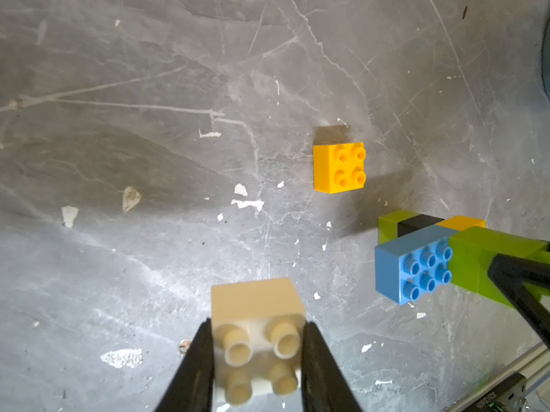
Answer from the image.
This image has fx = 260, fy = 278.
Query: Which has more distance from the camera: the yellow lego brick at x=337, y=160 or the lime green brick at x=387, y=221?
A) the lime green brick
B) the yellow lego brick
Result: A
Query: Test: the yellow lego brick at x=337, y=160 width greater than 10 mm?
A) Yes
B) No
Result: A
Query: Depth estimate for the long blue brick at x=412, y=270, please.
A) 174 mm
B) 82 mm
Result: A
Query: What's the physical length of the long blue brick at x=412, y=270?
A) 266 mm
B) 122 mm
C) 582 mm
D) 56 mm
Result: D
